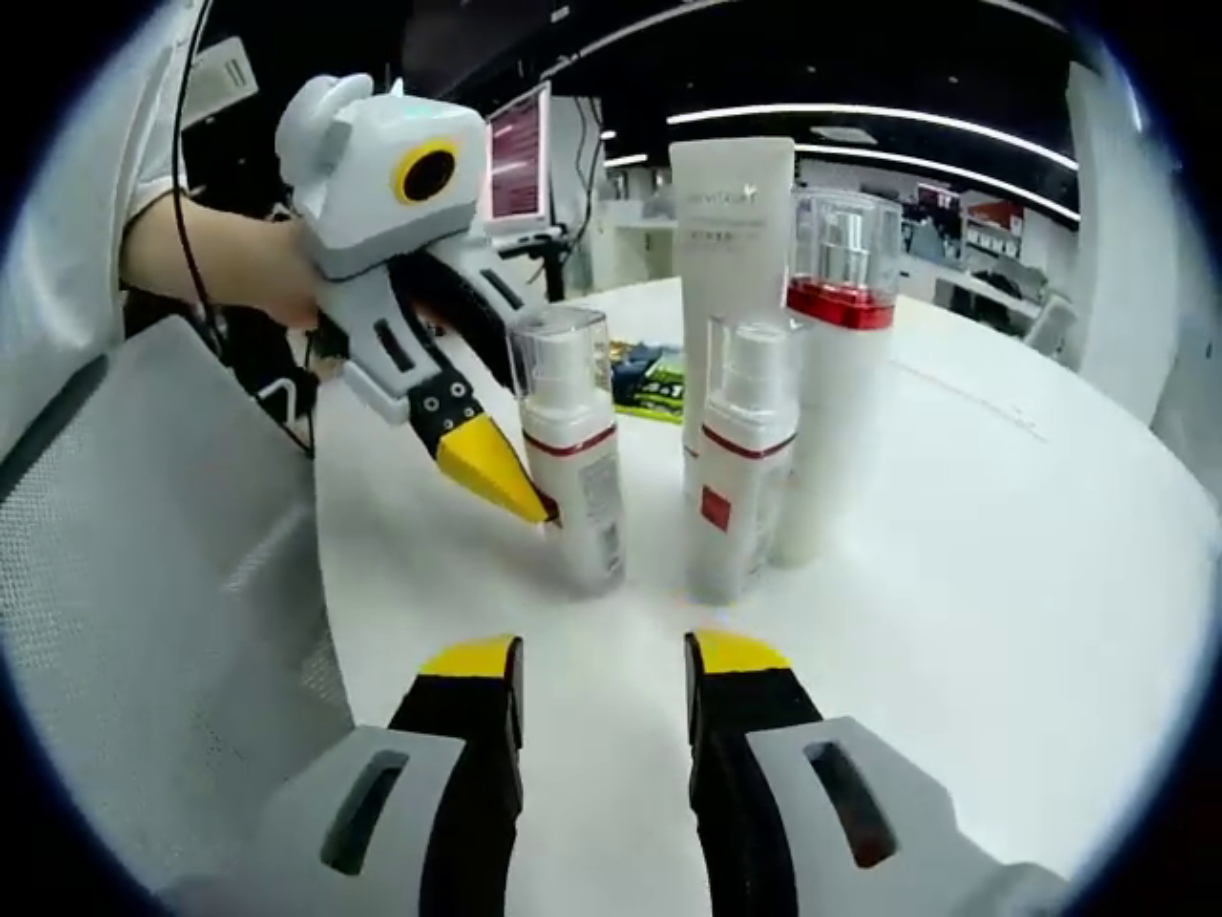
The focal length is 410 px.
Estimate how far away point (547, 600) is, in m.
0.182
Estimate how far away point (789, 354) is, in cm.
11.4
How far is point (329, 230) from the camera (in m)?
0.102
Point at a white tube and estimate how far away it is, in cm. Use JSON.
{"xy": [732, 182], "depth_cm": 13.0}
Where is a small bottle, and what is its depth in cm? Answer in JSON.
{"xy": [558, 344], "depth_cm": 11.7}
